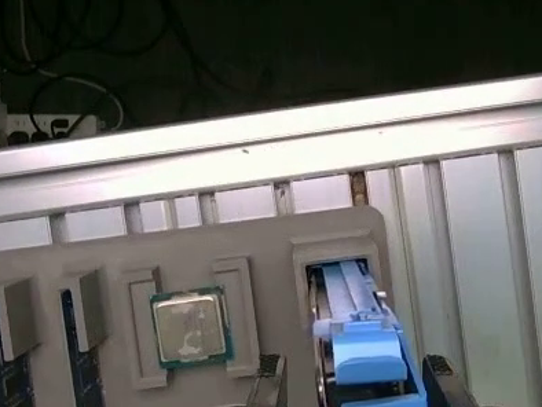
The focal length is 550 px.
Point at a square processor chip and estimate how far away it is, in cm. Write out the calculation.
Position in the image: (190, 318)
Endpoints: (186, 292), (196, 364)
Span in pixels = √((196 − 186)² + (364 − 292)²) = 73 px
Actual span ≈ 3.7 cm
Distance from the camera = focal length × actual span ÷ span in pixels = 550 × 3.7 ÷ 73 = 27.9 cm
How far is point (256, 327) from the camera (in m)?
0.275
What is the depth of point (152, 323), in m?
0.271
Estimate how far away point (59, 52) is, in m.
1.106
